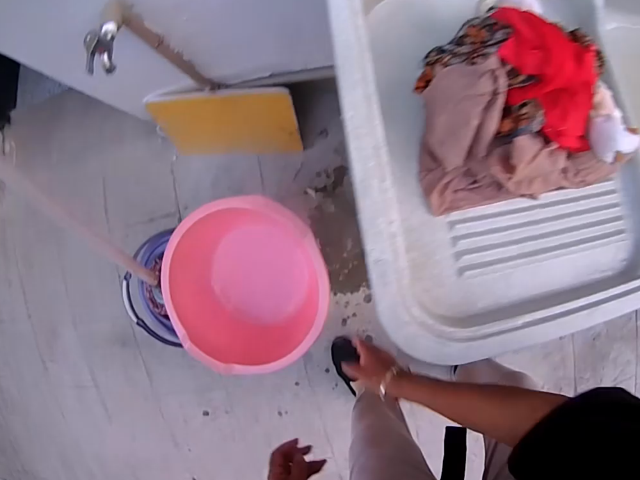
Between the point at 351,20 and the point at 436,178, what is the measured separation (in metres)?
0.195

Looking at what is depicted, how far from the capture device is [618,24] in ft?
1.530

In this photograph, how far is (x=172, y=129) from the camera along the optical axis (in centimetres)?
103.3

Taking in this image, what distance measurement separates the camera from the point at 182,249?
2.503ft

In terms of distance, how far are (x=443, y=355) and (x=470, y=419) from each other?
136 mm

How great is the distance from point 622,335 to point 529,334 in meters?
1.205

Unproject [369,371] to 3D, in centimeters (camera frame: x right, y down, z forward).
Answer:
(7.2, 20.7, 59.3)

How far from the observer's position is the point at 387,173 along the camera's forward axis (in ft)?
1.244

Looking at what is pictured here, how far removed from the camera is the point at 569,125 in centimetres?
32.1

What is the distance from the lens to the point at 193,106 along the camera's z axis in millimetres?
931

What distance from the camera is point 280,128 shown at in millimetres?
1021

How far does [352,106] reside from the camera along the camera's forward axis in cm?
36.8

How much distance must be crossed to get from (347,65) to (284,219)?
397mm

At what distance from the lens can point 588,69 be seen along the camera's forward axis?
290 mm

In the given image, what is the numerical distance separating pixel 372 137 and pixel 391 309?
170 mm

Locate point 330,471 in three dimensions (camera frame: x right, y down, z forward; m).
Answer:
(0.002, 0.863, 1.287)

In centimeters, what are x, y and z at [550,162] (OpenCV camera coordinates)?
(22.1, -7.4, 32.8)

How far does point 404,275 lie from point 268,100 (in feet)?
2.276
